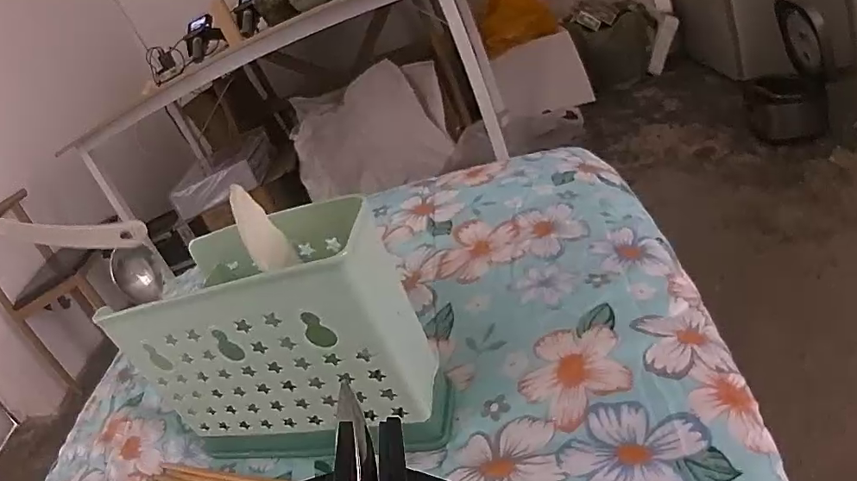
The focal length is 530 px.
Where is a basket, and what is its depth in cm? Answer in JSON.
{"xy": [250, 354], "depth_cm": 28.3}
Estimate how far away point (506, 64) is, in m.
1.70
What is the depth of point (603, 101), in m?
1.77
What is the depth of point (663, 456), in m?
0.22
